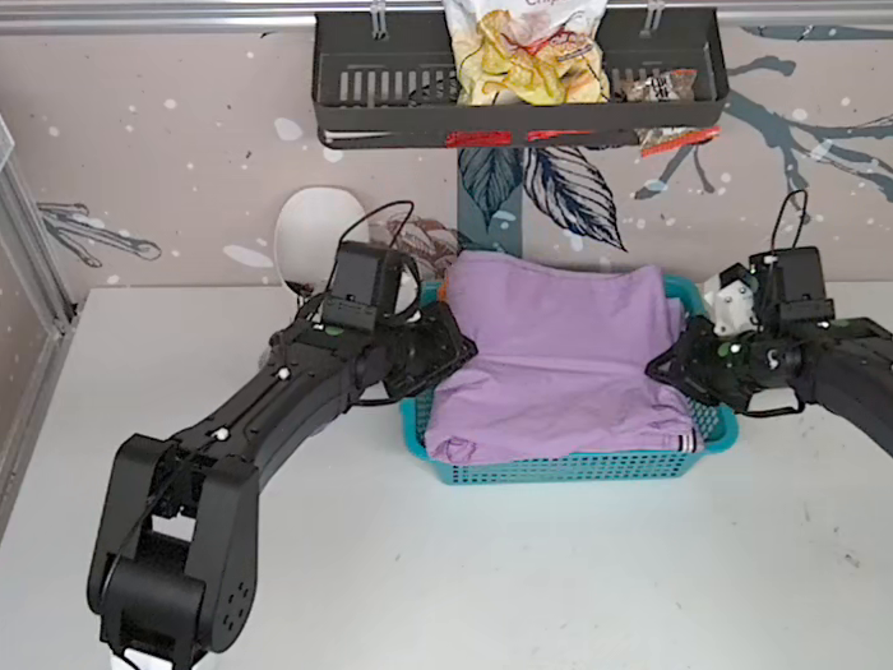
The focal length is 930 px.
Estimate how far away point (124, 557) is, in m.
0.591
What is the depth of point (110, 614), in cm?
59.6
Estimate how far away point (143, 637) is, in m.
0.609
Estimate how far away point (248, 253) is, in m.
1.224
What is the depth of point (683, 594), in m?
0.960
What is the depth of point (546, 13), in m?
0.863
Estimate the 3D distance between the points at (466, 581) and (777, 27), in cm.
69.2
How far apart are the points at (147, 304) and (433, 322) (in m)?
0.504
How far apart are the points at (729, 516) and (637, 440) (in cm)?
16.7
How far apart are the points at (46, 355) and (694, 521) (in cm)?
86.8
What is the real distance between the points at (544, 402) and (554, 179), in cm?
33.2
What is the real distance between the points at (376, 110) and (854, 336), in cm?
50.6
